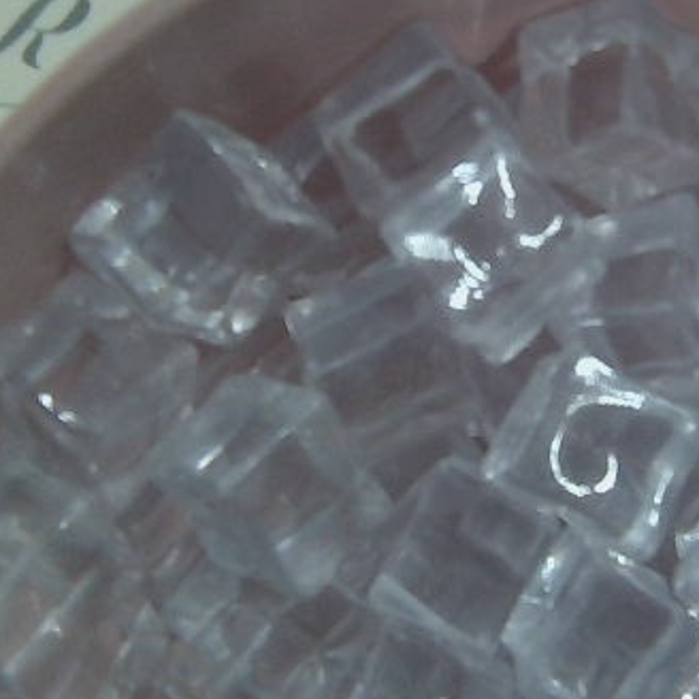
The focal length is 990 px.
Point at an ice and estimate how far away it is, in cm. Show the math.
Location: (201, 229)
Opposite edges: (136, 304), (271, 156)
Span in pixels = √((271 - 136)² + (304 - 156)²) = 200 px
Actual span ≈ 2.7 cm
Depth = focal length · actual span / span in pixels = 990 · 2.7 / 200 = 13.4 cm
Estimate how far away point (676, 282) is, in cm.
14.3
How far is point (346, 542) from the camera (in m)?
0.145
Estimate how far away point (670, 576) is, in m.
0.141
